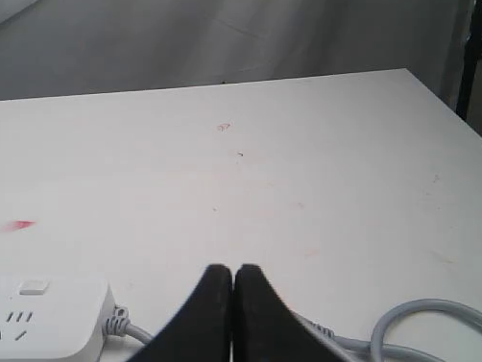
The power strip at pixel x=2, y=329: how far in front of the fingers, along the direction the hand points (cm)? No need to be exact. Roughly 15 cm
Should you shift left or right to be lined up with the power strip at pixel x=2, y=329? Left
